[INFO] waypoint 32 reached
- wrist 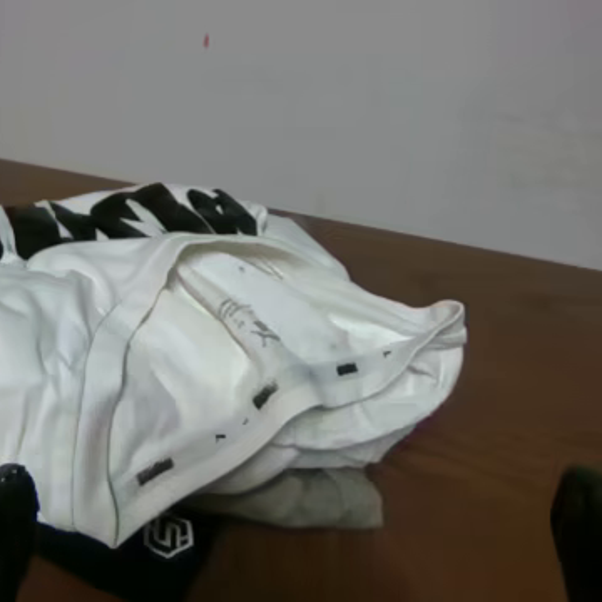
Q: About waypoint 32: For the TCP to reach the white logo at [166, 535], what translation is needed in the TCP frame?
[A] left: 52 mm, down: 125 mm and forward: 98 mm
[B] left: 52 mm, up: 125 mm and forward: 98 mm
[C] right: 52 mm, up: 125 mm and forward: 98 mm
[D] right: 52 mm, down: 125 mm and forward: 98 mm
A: A
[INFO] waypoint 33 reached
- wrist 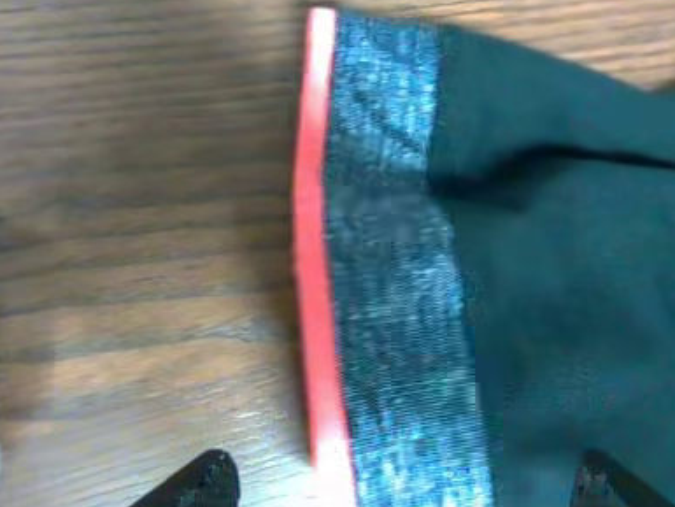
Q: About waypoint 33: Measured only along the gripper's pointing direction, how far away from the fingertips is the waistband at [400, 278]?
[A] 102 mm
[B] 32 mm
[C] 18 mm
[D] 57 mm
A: A
